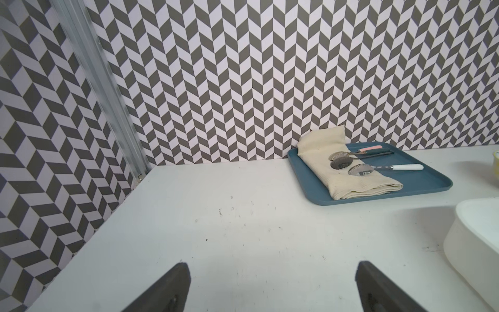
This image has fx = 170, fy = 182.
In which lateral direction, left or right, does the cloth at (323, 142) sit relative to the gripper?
Right
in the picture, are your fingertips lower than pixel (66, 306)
No
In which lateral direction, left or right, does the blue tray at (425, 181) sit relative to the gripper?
Right
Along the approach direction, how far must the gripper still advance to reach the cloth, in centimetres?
~38.1 cm
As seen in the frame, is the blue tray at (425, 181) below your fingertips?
No
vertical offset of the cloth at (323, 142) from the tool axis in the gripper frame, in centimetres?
8.3 cm down
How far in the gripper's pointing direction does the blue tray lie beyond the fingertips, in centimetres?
~23.6 cm
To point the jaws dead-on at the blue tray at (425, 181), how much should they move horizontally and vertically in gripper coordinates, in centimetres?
34.0 cm to the right, 10.5 cm down
